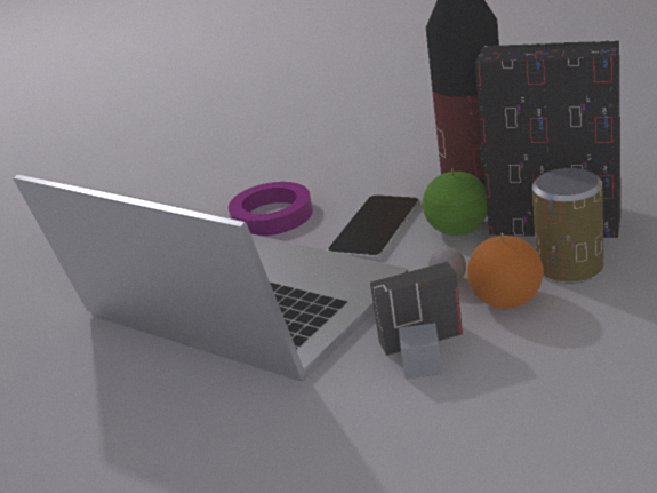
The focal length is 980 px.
**Question:** So is the block @ (419,350) further from the camera than 2000 millimeters, would you say?
[A] No [B] Yes
**Answer:** A

**Question:** Distance of the bottle @ (455,66) from camera < 500 millimeters?
[A] Yes [B] No
**Answer:** B

**Question:** depth from camera for the box @ (547,125)
[A] 1107 millimeters [B] 690 millimeters [C] 430 millimeters
**Answer:** A

**Question:** In terms of distance from the camera, does the phone @ (375,227) exceed the spot at (62,50)?
[A] No [B] Yes
**Answer:** A

**Question:** How far does the spot at (366,208) lie from the point of view of this shot?
[A] 1298 millimeters [B] 2436 millimeters
**Answer:** A

